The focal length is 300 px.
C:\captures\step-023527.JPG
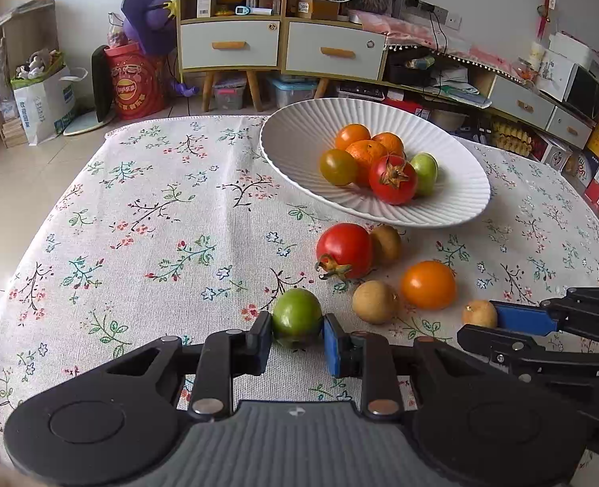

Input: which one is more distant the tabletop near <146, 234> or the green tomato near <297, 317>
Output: the tabletop
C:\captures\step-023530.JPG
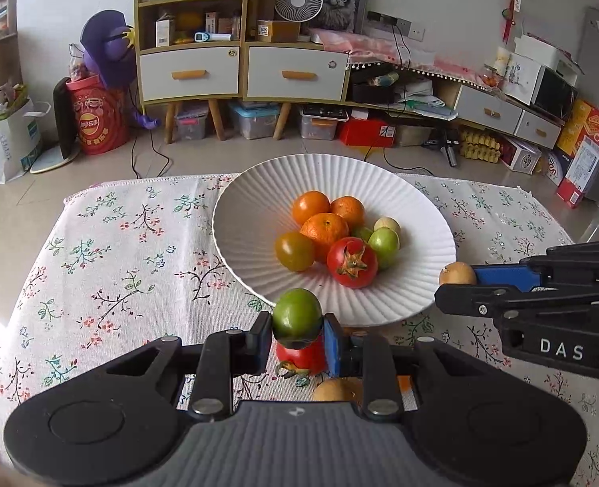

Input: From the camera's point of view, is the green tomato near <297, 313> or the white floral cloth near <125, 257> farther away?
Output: the white floral cloth
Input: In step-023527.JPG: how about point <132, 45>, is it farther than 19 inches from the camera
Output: yes
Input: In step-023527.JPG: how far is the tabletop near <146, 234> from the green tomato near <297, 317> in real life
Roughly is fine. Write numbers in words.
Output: six inches
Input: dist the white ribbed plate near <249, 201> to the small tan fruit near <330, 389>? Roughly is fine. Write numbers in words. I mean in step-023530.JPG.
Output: seven inches
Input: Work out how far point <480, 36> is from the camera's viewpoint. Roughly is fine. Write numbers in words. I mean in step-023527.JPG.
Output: forty inches
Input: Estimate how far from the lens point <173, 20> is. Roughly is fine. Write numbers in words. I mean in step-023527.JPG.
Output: thirty-two inches
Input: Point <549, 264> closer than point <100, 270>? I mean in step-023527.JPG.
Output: no
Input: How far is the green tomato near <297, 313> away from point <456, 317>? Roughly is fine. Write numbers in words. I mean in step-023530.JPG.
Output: seven inches
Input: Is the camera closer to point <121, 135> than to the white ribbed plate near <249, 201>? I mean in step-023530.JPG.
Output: no
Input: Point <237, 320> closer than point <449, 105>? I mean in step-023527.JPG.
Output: yes
